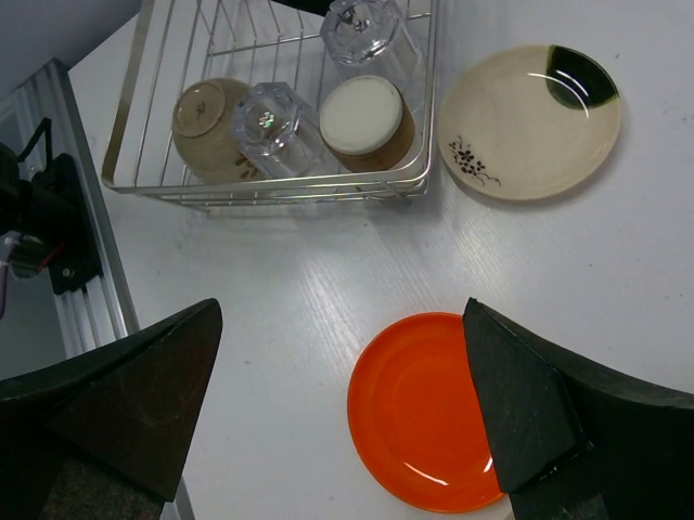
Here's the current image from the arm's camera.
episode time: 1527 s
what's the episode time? 1527 s
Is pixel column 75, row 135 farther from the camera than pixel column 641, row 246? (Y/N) Y
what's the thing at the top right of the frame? It's a round beige dish with a dark green patch on its rim and a small floral design.
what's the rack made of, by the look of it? It looks like shiny metal wire.
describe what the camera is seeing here A gripper's two dark fingers are over a white table with an orange plate, a beige dish with a green patch, and a wire rack holding upside-down cups and clear glasses.
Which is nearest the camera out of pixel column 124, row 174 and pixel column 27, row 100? From the camera's viewpoint, the closer of pixel column 124, row 174 and pixel column 27, row 100 is pixel column 124, row 174.
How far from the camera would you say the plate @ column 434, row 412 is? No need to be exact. The plate @ column 434, row 412 has a depth from the camera of 35 cm.
